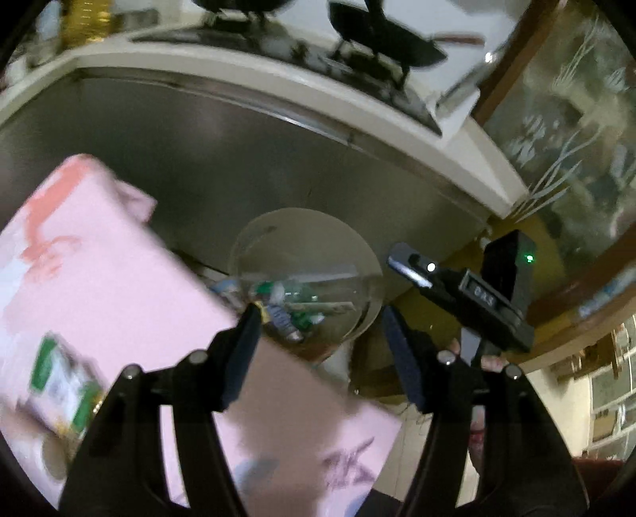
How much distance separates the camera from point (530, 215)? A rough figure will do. 15 inches, roughly.
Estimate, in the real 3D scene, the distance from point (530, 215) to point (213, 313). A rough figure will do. 23 inches or so.
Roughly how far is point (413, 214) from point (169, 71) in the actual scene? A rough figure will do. approx 23 inches
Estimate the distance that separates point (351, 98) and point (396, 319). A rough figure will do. 14 inches
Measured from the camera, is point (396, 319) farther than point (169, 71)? No
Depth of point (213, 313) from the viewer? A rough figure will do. 8 inches.
